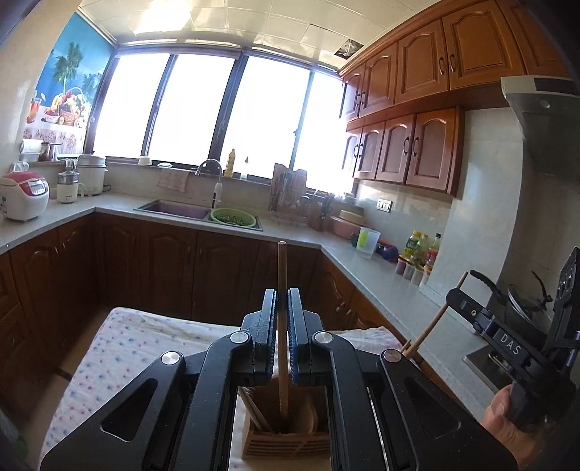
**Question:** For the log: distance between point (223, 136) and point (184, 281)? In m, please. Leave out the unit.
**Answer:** 1.202

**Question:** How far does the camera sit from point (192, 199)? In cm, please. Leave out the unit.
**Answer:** 160.2

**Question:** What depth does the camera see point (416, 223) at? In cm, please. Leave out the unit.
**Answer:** 121.4

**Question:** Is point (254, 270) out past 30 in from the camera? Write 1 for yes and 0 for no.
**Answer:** 1

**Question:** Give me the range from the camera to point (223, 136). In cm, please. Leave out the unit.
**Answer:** 169.6

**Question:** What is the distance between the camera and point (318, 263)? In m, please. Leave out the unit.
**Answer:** 1.275

